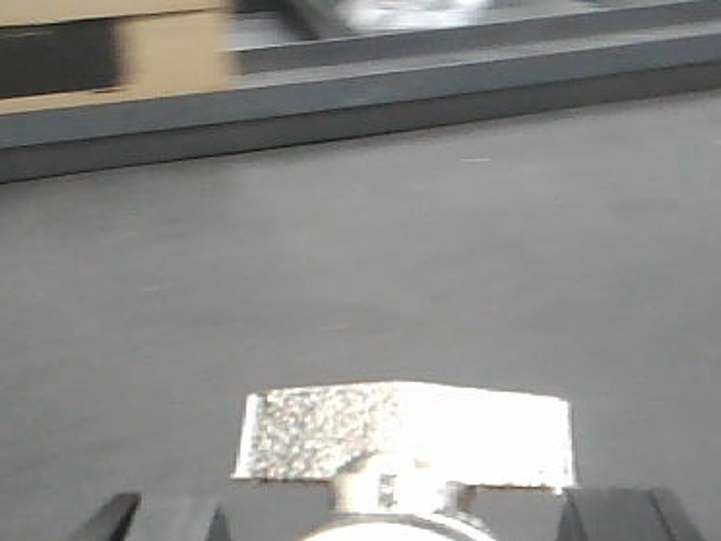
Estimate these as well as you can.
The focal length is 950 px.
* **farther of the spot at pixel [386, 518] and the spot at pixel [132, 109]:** spot at pixel [132, 109]
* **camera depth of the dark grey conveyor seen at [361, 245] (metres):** 0.90
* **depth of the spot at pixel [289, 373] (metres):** 0.72
